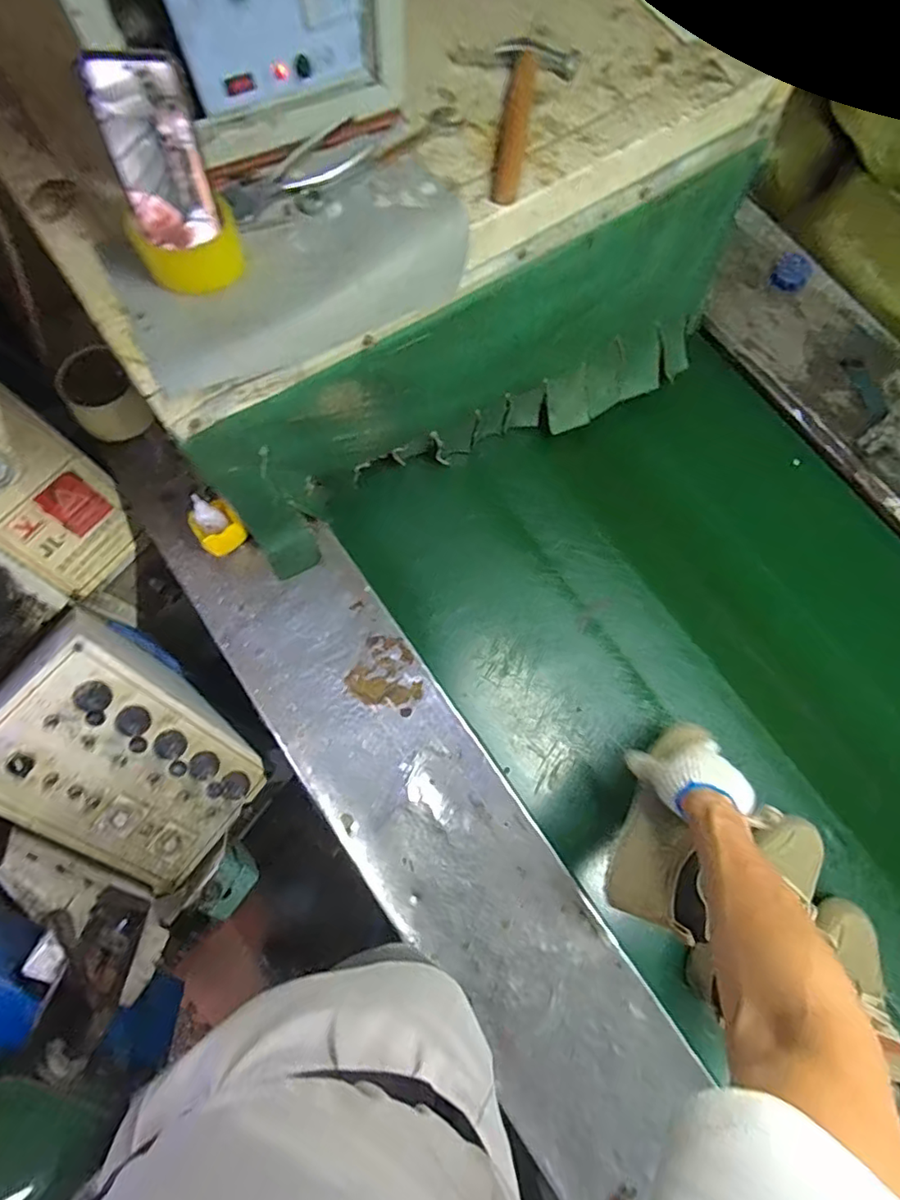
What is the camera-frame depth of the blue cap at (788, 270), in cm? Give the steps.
Edges: (801, 254), (778, 290)
True span parallel to the image plane ≈ 7.6 cm
Apparent span = √((801 − 778)² + (290 − 254)²) = 43 px
Focal length ≈ 570 px
Distance = focal length × true span / apparent span = 570 × 7.6 / 43 = 100.7 cm
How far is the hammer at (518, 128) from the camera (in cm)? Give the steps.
Edges: (571, 49), (497, 205)
True span parallel to the image plane ≈ 19.1 cm
Apparent span = √((571 − 497)² + (205 − 49)²) = 173 px
Distance = focal length × true span / apparent span = 570 × 19.1 / 173 = 62.9 cm
